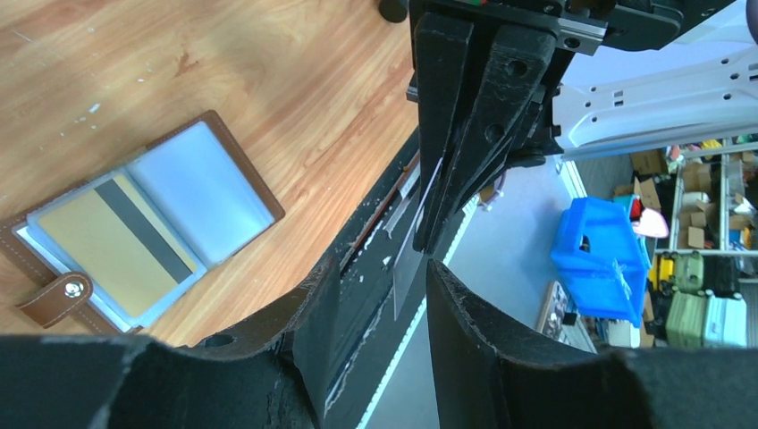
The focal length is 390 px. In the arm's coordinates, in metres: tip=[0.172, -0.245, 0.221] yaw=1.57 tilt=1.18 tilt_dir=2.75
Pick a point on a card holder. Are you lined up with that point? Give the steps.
Card holder: pixel (216, 231)
Going straight down, the gripper lands at: (205, 264)
Error right in the image ~ 0.004 m
Error up in the image ~ 0.025 m
Image right, in the arm's axes = (cos(yaw), sin(yaw)) = (cos(1.57), sin(1.57)) = (0.001, 1.000)
Image up, in the arm's axes = (-sin(yaw), cos(yaw)) = (-1.000, 0.001)
Move = error right * image right + error up * image up = 0.004 * (0.001, 1.000) + 0.025 * (-1.000, 0.001) = (-0.025, 0.004) m
New position = tip + move = (0.172, -0.245) + (-0.025, 0.004) = (0.147, -0.241) m
Length of the move = sqrt((-0.025)**2 + 0.004**2) = 0.025 m
Lined up (within 0.02 m)? 0.025 >= 0.02, so no
